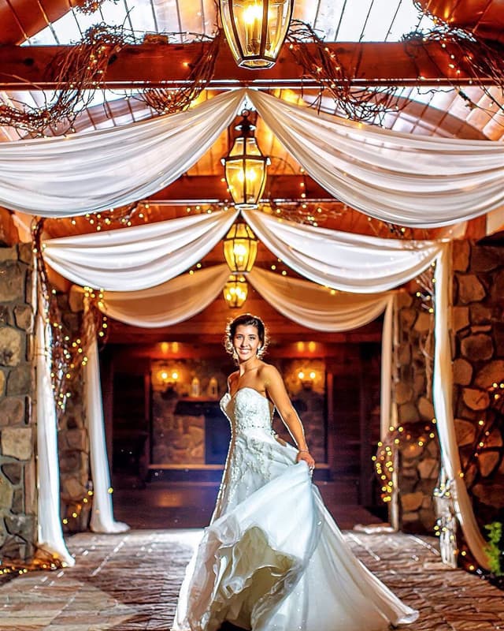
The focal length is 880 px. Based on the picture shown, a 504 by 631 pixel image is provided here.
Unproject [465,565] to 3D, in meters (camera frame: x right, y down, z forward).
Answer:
(1.59, 1.86, 6.54)

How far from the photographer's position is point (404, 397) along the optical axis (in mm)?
8984

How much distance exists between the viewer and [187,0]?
17.1ft

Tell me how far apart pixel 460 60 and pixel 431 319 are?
4.04m

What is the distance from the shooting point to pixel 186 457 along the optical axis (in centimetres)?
1536

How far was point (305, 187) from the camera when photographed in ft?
26.1

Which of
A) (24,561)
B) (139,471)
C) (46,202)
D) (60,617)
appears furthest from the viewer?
(139,471)

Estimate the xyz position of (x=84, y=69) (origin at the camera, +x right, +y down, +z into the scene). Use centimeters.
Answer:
(-84, -123, 439)

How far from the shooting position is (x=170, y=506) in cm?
1136

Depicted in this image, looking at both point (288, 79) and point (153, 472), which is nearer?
point (288, 79)

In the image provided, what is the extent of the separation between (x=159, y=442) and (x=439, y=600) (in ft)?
34.1

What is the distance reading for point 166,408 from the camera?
15.5 meters

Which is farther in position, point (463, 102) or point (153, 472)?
point (153, 472)

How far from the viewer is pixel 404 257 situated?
21.9ft

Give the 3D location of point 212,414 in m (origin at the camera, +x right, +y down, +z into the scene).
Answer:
(-0.68, 1.70, 15.11)

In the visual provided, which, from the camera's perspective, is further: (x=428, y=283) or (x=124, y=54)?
(x=428, y=283)

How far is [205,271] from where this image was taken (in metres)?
8.75

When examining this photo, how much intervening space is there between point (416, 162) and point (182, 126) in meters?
1.17

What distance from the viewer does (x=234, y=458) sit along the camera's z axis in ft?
16.3

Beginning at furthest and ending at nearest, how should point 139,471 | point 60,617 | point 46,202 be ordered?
1. point 139,471
2. point 60,617
3. point 46,202

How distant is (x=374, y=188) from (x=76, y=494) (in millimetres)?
5757

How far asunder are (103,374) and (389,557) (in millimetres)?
5237

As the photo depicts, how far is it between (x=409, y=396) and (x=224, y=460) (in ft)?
21.4
